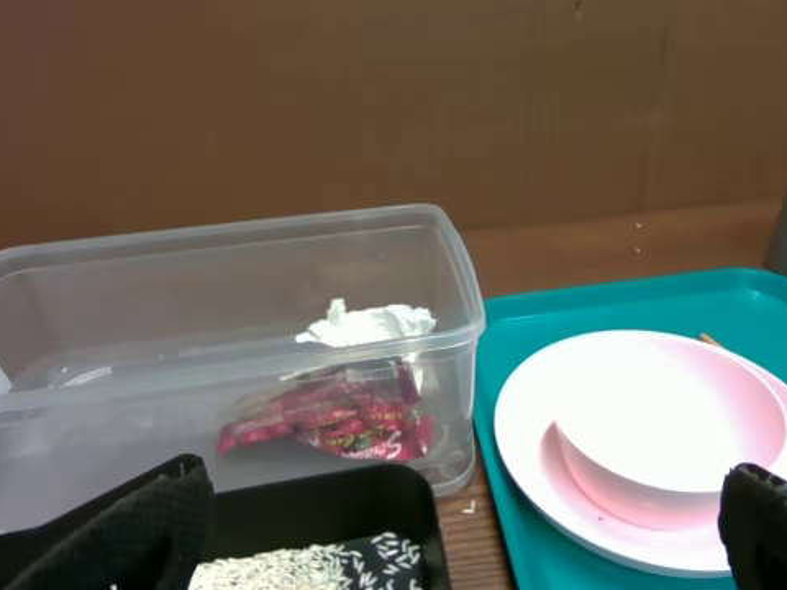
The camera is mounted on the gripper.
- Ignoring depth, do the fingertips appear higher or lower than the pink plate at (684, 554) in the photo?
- higher
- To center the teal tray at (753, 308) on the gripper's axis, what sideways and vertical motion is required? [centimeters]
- right 24.1 centimeters and down 13.5 centimeters
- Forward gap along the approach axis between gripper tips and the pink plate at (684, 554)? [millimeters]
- ~98 millimeters
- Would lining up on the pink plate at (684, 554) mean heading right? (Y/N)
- Y
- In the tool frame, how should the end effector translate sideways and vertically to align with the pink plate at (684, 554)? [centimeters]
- right 10.1 centimeters and down 14.5 centimeters
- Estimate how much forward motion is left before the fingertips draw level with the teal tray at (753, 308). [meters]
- ~0.328 meters
